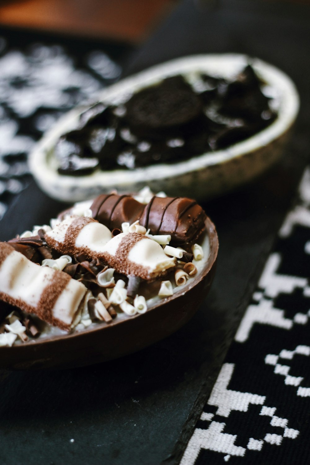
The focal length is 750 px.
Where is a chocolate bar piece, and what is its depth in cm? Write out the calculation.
Pixel: (110, 247)
Endpoints: (47, 232), (173, 266)
Size in pixels = √((173 - 47)² + (266 - 232)²) = 131 px
Physical size ≈ 5.2 cm
Depth = focal length · physical size / size in pixels = 750 · 5.2 / 131 = 29.8 cm
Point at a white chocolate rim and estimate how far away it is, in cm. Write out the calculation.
Pixel: (161, 171)
Endpoints: (33, 174), (291, 81)
Size in pixels = √((291 - 33)² + (174 - 81)²) = 274 px
Physical size ≈ 14.8 cm
Depth = focal length · physical size / size in pixels = 750 · 14.8 / 274 = 40.5 cm
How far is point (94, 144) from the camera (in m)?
0.413
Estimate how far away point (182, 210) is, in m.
0.310
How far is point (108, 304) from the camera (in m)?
0.286
